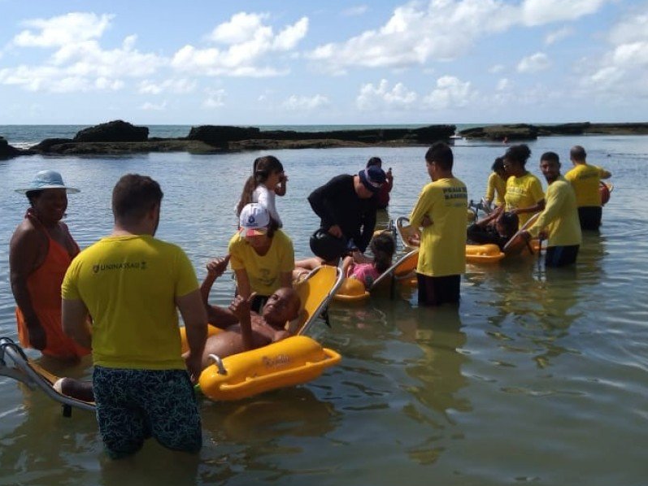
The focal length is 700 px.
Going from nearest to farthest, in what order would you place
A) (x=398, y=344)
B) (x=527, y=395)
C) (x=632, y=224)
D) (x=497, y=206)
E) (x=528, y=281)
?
(x=527, y=395) → (x=398, y=344) → (x=528, y=281) → (x=497, y=206) → (x=632, y=224)

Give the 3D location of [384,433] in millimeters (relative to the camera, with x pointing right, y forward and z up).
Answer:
(426, 4965, -1343)

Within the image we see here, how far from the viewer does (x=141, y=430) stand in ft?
13.2

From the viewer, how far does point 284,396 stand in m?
5.64

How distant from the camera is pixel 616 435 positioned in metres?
4.87

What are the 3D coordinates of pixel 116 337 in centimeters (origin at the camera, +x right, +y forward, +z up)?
(-111, 368, -51)

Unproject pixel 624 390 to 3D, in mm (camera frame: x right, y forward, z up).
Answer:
(2361, 5647, -1162)

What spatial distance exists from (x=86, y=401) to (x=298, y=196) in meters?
18.3

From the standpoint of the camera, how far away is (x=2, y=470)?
14.6 feet

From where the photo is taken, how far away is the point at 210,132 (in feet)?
172

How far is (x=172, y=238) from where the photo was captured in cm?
1375

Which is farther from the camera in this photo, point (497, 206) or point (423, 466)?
point (497, 206)

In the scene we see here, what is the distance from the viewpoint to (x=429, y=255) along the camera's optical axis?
7.78m

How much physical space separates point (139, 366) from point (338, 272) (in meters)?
2.86

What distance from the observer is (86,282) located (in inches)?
143

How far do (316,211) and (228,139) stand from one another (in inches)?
1797

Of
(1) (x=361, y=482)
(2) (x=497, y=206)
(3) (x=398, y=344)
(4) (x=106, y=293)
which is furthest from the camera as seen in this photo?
(2) (x=497, y=206)

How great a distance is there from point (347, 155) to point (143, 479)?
140 ft

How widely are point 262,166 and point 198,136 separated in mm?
46868

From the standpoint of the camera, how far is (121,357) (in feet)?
12.2

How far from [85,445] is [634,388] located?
13.8 ft

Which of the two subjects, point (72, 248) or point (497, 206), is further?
point (497, 206)

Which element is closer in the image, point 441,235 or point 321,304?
point 321,304
